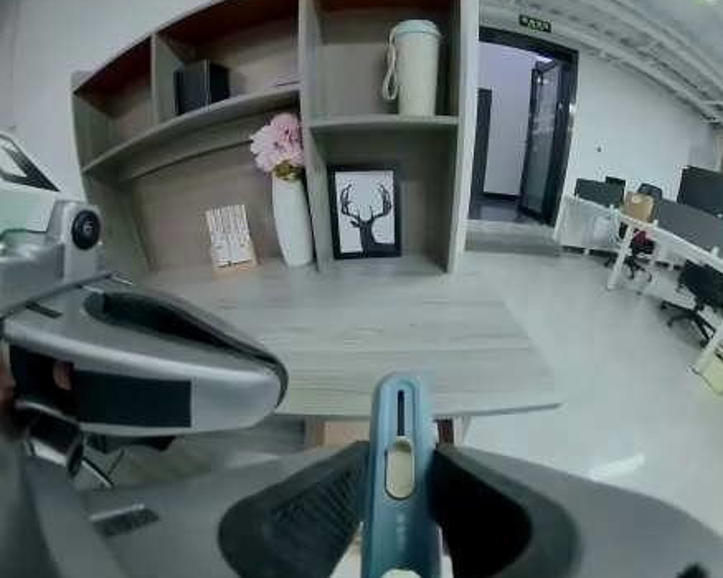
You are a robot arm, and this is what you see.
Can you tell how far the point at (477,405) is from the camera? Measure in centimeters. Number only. 19.7
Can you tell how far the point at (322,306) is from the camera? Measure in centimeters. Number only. 38.7
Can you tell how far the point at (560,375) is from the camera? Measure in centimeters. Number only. 99.0
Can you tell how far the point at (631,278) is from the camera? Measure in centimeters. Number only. 198.7
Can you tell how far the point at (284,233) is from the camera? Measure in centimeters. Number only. 52.9
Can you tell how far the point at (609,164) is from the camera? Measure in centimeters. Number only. 214.3
